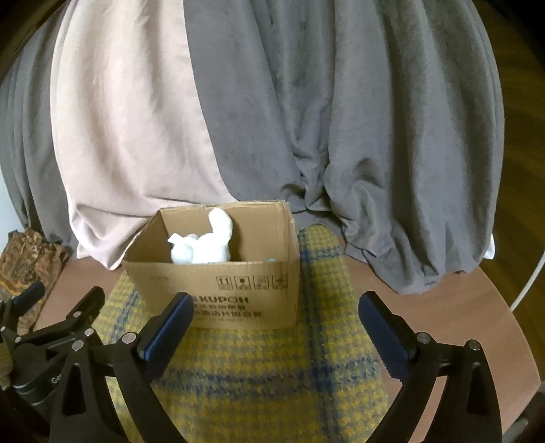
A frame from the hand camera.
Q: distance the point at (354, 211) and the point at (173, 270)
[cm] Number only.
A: 37.6
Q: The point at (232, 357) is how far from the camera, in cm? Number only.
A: 26.6
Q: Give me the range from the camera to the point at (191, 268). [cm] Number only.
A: 22.2
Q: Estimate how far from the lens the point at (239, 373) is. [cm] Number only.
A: 24.4
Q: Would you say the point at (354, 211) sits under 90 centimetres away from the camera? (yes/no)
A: Yes.
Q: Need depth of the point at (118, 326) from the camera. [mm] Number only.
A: 289
